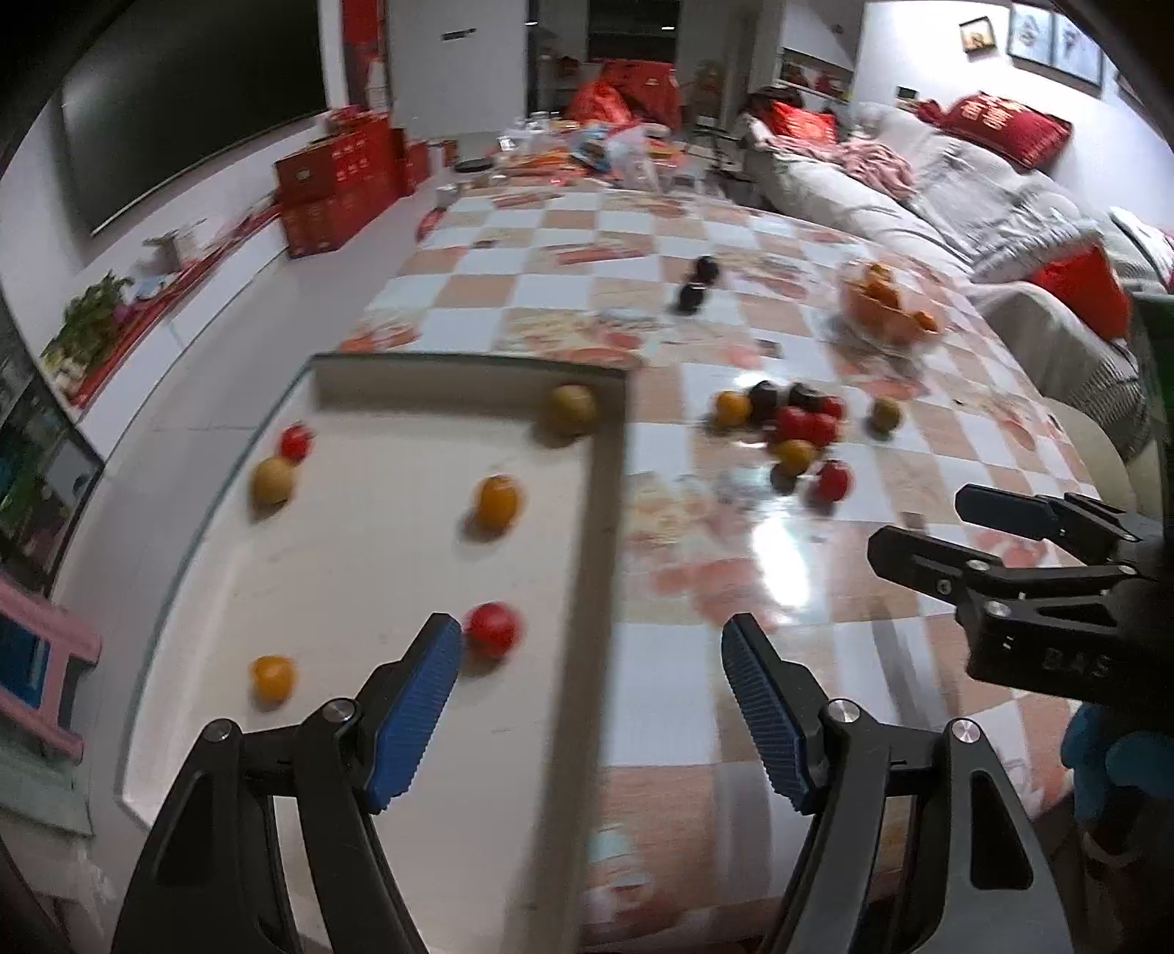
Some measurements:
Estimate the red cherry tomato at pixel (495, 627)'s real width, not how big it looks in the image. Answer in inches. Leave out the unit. 0.8
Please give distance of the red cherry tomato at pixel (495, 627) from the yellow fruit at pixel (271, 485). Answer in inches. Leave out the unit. 6.1
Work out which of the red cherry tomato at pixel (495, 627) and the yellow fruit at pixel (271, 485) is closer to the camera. red cherry tomato
